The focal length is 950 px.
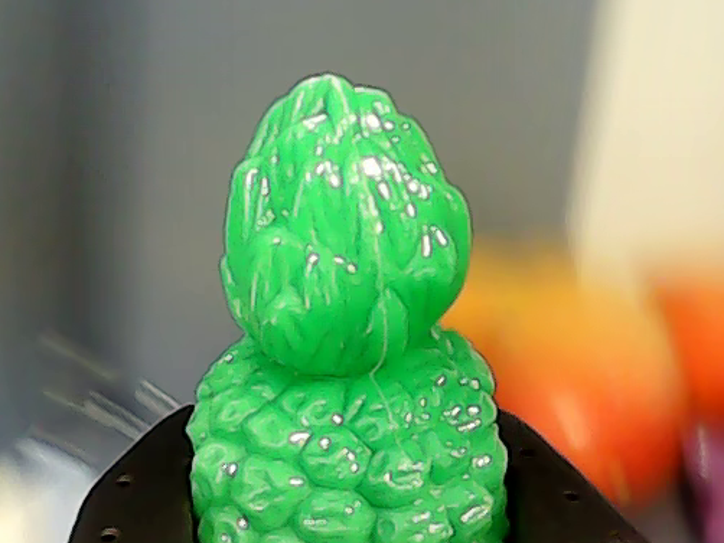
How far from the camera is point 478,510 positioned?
4.23 inches

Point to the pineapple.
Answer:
(343, 383)

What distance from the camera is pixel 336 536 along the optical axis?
0.102 metres

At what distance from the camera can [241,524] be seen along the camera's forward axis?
0.349 ft

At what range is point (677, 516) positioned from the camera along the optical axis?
0.270m

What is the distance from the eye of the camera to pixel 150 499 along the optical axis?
111 millimetres

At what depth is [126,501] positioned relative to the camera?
111mm

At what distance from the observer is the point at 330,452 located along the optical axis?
0.342 ft

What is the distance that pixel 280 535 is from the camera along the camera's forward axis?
0.345 feet
